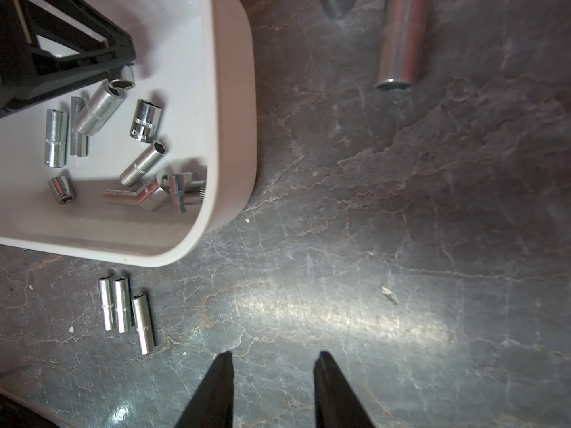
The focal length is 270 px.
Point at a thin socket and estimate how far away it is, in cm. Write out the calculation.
Pixel: (143, 326)
Endpoints: (138, 295), (148, 353)
Span in the image = sqrt((148 - 138)^2 + (353 - 295)^2) = 59 px
Physical span: about 4.9 cm
Depth = focal length * physical span / span in the image = 270 * 4.9 / 59 = 22.4 cm
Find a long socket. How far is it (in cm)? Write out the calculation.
Pixel: (122, 282)
Endpoints: (120, 277), (124, 333)
Span in the image = sqrt((124 - 120)^2 + (333 - 277)^2) = 56 px
Physical span: about 4.9 cm
Depth = focal length * physical span / span in the image = 270 * 4.9 / 56 = 23.6 cm
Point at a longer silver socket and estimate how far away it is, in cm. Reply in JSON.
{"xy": [55, 153], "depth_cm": 25.5}
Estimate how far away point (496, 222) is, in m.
0.133
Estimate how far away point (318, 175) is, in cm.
16.6
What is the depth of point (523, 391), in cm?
13.8
